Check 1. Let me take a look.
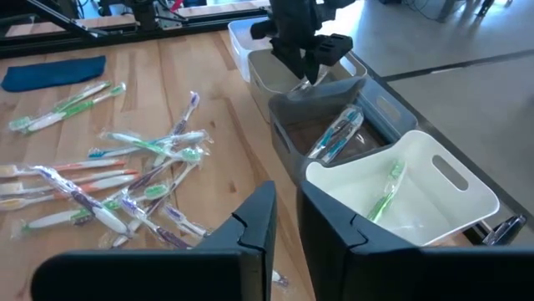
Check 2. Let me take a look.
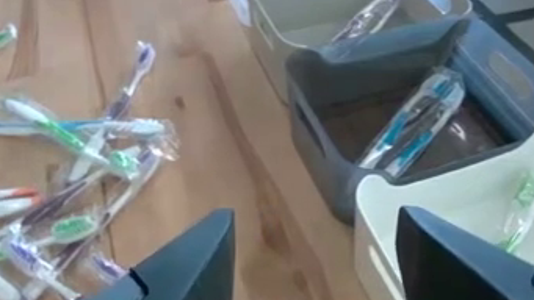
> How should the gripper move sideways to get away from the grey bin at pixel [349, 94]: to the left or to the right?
Left.
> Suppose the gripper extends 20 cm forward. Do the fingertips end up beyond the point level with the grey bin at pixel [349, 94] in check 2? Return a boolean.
False
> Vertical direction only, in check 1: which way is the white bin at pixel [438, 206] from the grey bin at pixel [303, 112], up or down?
Down.
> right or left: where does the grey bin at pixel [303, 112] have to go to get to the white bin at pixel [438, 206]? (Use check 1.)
Right.
